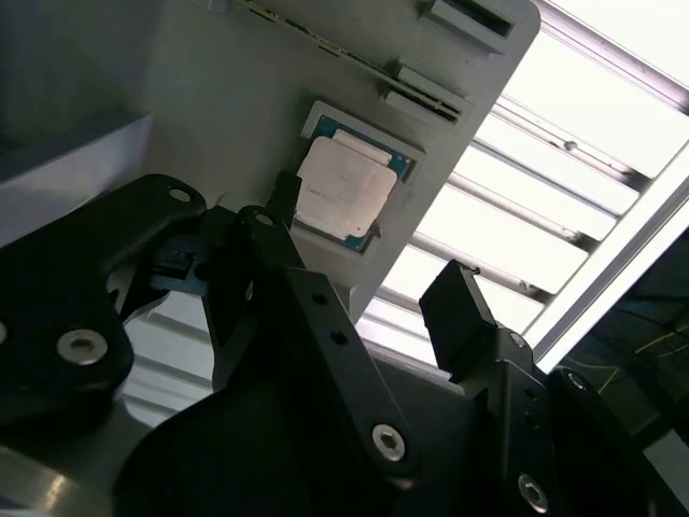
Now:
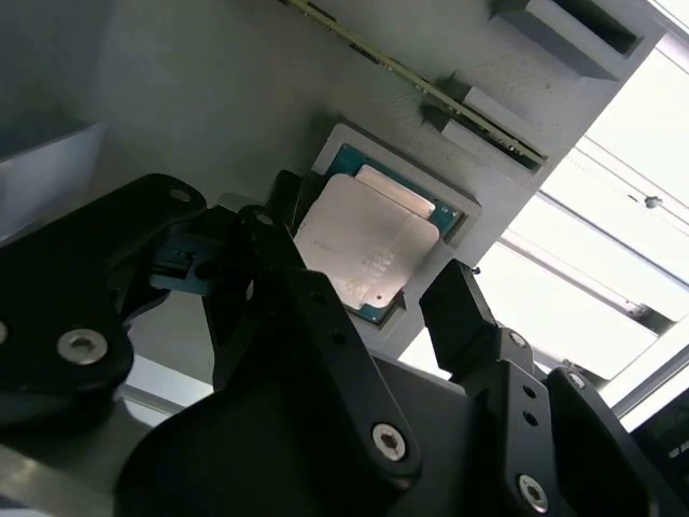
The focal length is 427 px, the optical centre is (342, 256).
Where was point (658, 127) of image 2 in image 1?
[559, 86]
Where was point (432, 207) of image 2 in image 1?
[389, 156]
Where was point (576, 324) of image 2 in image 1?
[522, 249]
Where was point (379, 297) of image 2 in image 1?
[359, 229]
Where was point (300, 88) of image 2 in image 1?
[289, 79]
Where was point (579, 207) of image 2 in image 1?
[509, 152]
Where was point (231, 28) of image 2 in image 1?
[238, 40]
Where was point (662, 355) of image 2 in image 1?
[594, 271]
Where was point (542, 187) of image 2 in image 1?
[474, 138]
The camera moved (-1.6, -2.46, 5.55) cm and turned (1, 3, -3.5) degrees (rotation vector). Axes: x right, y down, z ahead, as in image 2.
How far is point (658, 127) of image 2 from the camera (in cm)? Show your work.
In image 1: (559, 86)
Lens distortion: small
With the camera's turn undone = (559, 86) rotated by (-1, -3, 3.5) degrees = (540, 111)
Disparity in x = 540 - 658 = -118 px
Pixels from centre = 540 - 342 = 198 px
Depth = (focal length × move right - pixels from centre × move ahead) / disparity = (427 × (-1.6) - 198 × 5.55) / (-118) = (-683.2 - 1098.9) / (-118) = -1782.1 / (-118) = 15.1 cm
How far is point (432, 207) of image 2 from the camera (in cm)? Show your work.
In image 1: (389, 156)
Lens distortion: small
With the camera's turn undone = (389, 156) rotated by (-1, -3, 3.5) degrees = (372, 167)
Disparity in x = 372 - 432 = -60 px
Pixels from centre = 372 - 342 = 30 px
Depth = (focal length × move right - pixels from centre × move ahead) / disparity = (427 × (-1.6) - 30 × 5.55) / (-60) = (-683.2 - 166.5) / (-60) = -849.7 / (-60) = 14.2 cm
